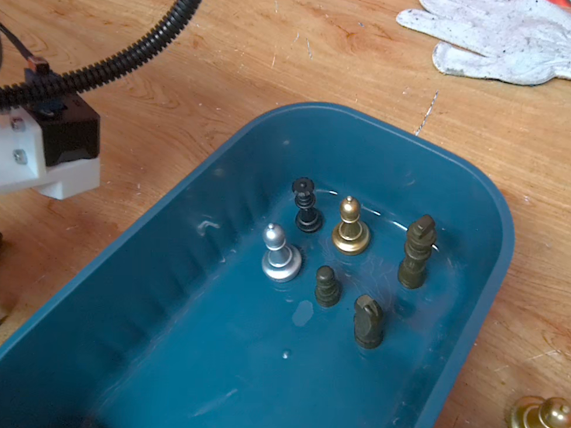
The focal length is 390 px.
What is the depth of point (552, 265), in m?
0.26
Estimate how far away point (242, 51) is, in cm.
40.2
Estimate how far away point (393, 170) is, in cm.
24.7
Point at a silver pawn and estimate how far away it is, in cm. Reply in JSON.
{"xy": [284, 258], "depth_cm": 24.3}
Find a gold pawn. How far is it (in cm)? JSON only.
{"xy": [350, 233], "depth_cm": 25.4}
